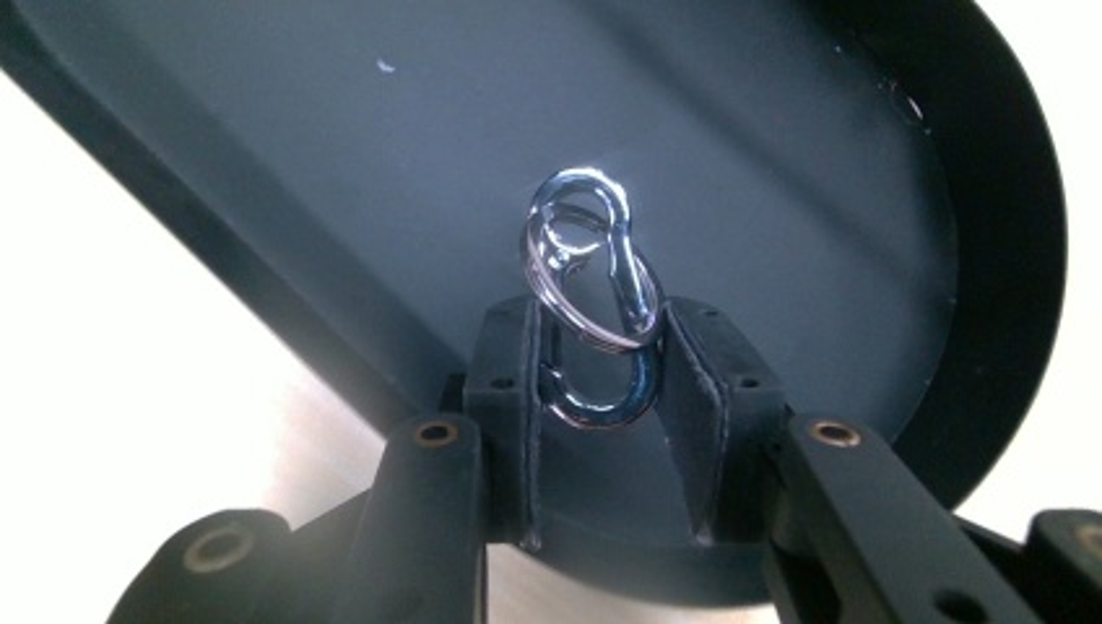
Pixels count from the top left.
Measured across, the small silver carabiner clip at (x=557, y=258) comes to 2.2 cm.
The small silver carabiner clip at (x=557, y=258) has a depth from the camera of 12.2 cm.
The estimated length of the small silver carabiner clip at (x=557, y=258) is 5.5 cm.
